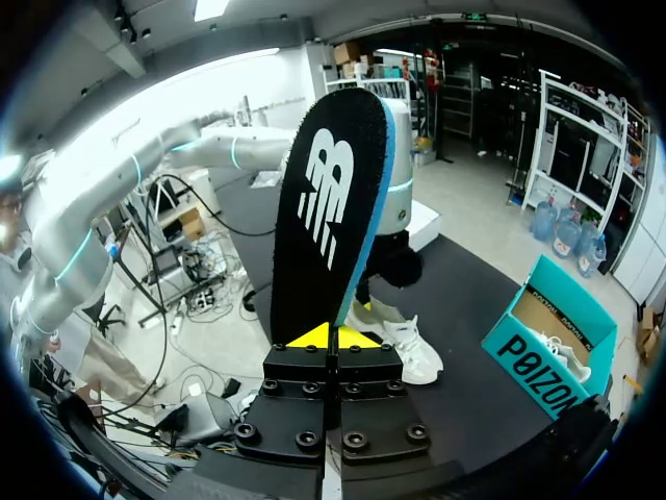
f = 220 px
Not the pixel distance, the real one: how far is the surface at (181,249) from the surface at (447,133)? 6.25 metres.
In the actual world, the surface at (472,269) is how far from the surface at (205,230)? 2.87 metres.
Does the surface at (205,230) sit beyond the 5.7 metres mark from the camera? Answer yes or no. No.
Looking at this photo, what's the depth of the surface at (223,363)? 1.23 metres.
